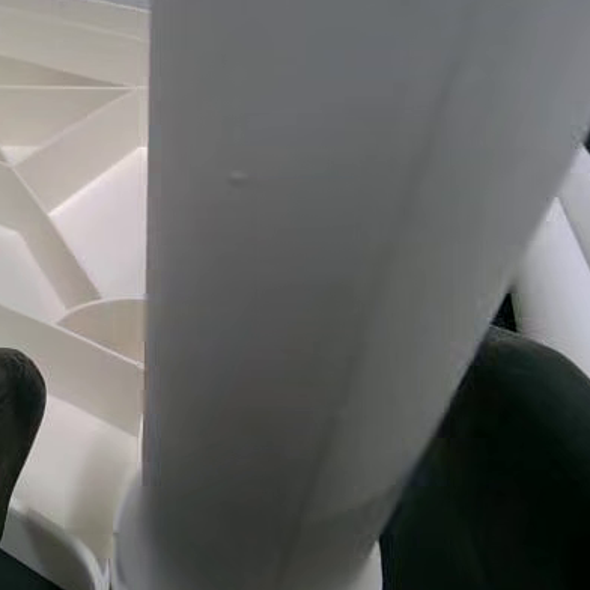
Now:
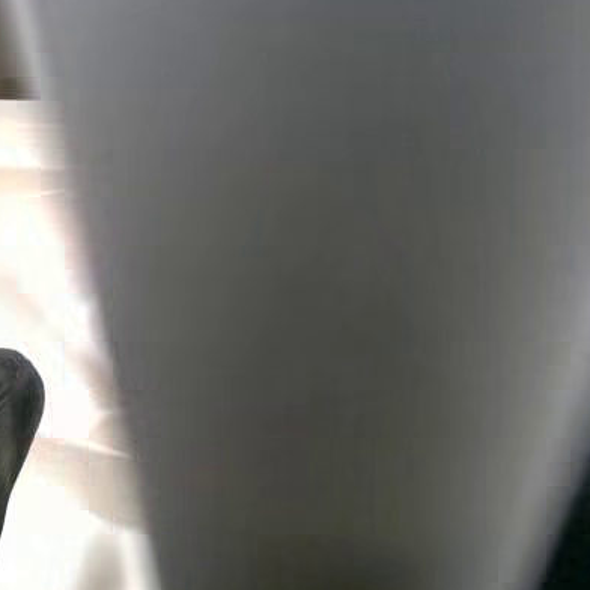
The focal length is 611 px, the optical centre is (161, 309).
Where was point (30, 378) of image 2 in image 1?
on the gripper
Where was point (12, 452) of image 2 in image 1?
on the gripper
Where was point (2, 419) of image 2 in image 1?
on the gripper
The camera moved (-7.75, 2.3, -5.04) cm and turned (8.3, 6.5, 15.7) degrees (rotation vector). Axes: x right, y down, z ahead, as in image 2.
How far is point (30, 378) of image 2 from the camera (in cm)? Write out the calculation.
Match in image 1: it moves with the camera, so can't triangulate
Depth by eye ≈ 9.3 cm
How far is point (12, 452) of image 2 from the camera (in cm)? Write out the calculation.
Match in image 1: it moves with the camera, so can't triangulate
Depth by eye ≈ 8.5 cm
